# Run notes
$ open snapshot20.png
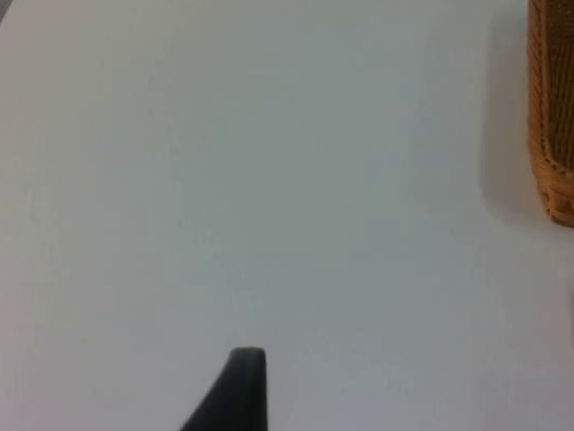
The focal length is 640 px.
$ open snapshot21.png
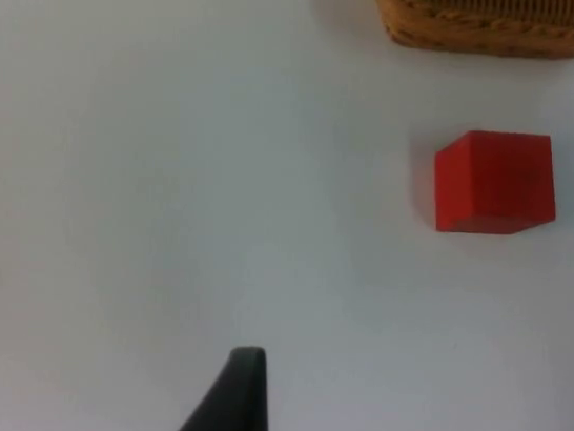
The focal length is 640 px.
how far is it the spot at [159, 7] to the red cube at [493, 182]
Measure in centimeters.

Around 21.9 cm.

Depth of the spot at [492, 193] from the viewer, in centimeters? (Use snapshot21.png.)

Around 34.7 cm.

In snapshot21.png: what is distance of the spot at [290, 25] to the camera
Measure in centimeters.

Around 40.1 cm.

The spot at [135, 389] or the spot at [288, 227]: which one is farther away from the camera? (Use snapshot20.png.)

The spot at [288, 227].

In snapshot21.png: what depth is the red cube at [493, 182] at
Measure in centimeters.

Around 34.8 cm.

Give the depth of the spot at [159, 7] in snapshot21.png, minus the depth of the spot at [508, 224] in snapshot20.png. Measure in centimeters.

-12.3 cm.

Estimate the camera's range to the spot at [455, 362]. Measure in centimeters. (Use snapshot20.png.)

Around 43.3 cm.

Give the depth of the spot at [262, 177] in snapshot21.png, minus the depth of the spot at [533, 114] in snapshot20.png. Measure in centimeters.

-12.1 cm.

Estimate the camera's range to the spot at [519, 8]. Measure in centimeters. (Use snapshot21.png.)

Around 42.4 cm.

